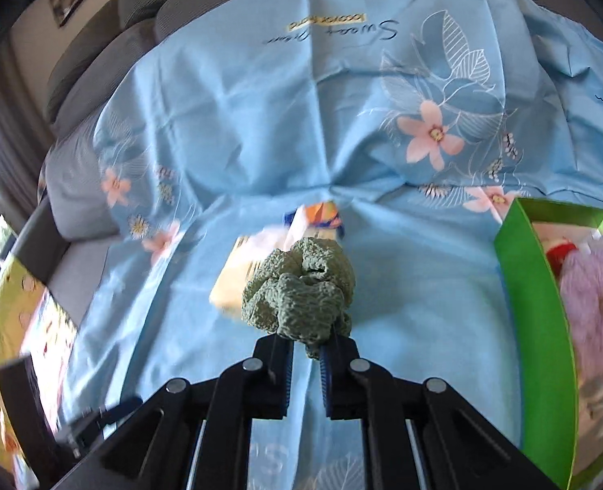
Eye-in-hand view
- The surface at (379, 157): more than 60 centimeters from the lens or not? Return a boolean.
= false
- In this picture, how far from the camera is the surface at (128, 159), in cm? Just the number.
= 39.9
- Calculate the distance from the surface at (128, 159) to the surface at (351, 102). Use cm. Just the number.
= 43.5
